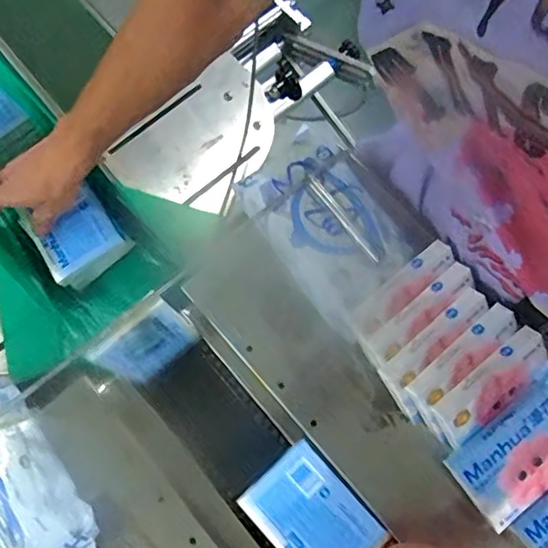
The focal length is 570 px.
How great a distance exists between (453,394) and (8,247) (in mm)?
516

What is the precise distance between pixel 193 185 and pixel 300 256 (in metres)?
0.279

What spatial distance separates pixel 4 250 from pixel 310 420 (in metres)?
0.400

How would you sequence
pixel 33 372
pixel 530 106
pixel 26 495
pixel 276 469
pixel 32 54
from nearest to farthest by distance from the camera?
pixel 530 106
pixel 26 495
pixel 276 469
pixel 33 372
pixel 32 54

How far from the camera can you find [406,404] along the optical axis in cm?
52.7

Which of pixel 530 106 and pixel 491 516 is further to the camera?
pixel 491 516

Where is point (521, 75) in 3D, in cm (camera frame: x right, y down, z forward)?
(13.5, -10.8, 30.9)

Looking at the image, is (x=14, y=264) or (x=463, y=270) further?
(x=14, y=264)

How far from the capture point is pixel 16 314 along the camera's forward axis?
25.13 inches

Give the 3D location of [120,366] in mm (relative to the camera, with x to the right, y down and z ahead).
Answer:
(-155, 93, 569)

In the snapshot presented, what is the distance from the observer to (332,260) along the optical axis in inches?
20.48

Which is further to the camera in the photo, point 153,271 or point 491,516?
point 153,271

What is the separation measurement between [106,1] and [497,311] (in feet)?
2.349

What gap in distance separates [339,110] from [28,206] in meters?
0.570

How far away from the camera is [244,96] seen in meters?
0.755

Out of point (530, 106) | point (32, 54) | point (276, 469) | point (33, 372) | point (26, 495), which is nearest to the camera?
point (530, 106)

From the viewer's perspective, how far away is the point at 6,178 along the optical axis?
0.613 meters

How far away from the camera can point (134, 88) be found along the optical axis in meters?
0.499

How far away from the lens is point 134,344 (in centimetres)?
56.0

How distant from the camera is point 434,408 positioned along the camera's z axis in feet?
1.630

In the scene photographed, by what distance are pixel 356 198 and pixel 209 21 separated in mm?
202

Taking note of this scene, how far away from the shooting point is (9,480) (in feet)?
1.650

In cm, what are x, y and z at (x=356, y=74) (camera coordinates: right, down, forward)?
(13.3, -32.0, 90.8)
